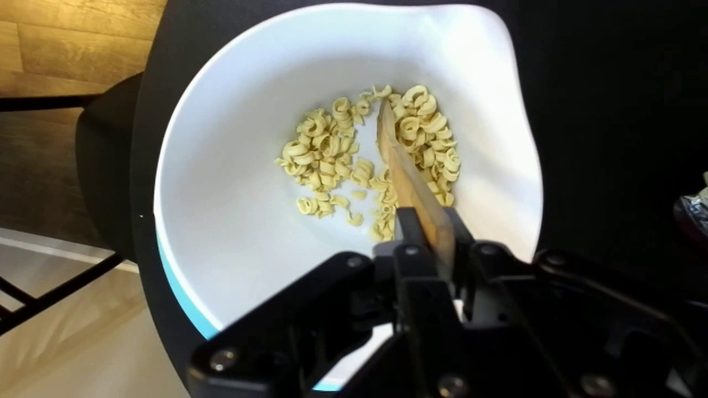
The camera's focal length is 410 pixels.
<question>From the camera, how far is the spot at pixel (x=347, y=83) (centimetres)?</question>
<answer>around 37.6 cm</answer>
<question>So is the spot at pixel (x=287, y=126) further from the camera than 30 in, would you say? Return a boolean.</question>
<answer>false</answer>
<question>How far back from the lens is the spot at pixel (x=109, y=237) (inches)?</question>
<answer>around 35.8 in</answer>
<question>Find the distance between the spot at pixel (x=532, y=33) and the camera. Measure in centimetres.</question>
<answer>around 38.8 cm</answer>
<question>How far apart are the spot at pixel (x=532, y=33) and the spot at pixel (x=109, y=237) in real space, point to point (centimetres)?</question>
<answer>around 92.2 cm</answer>
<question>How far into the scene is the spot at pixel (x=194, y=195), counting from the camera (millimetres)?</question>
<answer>around 342 mm</answer>
